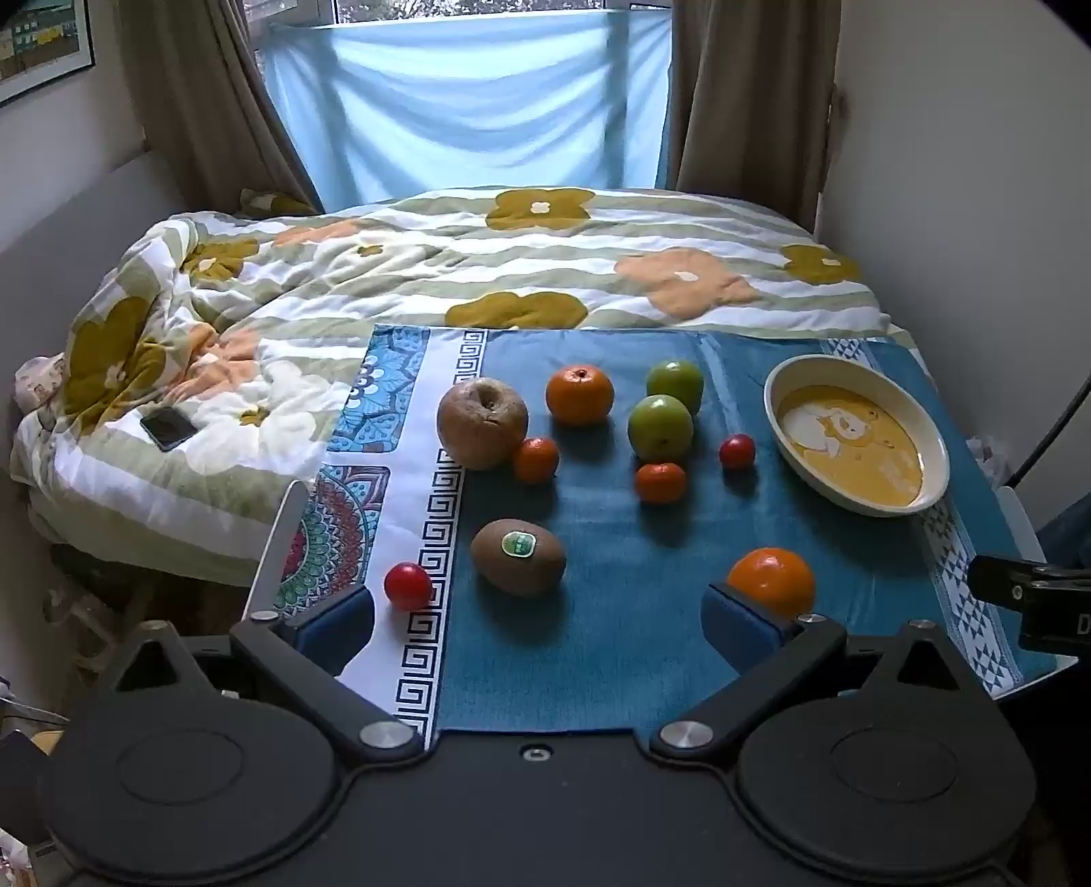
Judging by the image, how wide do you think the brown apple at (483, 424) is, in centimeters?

Maybe 6.8 cm.

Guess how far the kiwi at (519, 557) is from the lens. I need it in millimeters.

Close to 314 mm.

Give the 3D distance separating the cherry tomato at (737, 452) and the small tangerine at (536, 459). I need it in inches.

6.4 in

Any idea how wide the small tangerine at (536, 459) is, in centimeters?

About 3.5 cm.

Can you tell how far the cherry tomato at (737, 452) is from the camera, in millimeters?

It's 387 mm away.

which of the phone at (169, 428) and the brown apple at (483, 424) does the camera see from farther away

That's the phone.

